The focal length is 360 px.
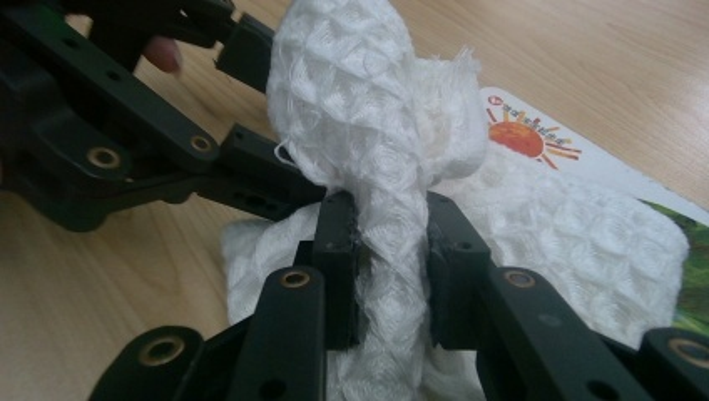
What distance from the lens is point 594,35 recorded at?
0.23 meters

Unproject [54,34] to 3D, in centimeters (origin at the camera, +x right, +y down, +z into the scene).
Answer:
(-6.3, -3.5, 7.6)

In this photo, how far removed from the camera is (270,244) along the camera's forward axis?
0.10 metres

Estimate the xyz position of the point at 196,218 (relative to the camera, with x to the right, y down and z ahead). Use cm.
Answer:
(-6.1, 0.7, 14.0)

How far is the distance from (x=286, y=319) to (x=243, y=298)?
0.142 feet

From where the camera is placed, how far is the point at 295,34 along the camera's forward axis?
0.09 meters

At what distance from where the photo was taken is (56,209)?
7.4cm

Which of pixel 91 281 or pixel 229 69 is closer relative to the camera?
pixel 91 281

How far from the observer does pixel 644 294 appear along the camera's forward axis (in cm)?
9.2

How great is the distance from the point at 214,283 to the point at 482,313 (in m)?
0.09

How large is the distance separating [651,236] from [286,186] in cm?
10.1

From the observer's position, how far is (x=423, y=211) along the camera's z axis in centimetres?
8.4

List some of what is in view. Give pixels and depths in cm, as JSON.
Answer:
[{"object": "cloth", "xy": [360, 101], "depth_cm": 8.3}, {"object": "book", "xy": [535, 139], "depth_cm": 15.3}]

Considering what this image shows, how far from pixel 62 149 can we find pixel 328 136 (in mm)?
52

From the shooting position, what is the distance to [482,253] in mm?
70

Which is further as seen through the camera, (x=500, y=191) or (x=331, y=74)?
(x=500, y=191)

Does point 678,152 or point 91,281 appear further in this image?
point 678,152

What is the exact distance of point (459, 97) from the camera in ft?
0.35
